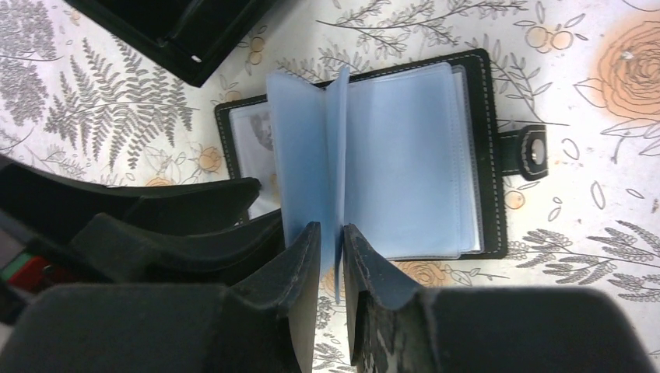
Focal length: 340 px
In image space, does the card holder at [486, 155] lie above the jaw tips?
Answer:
Yes.
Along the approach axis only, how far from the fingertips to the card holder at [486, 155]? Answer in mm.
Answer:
37mm.
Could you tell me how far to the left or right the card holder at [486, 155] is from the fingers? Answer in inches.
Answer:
Right by 3.0in.
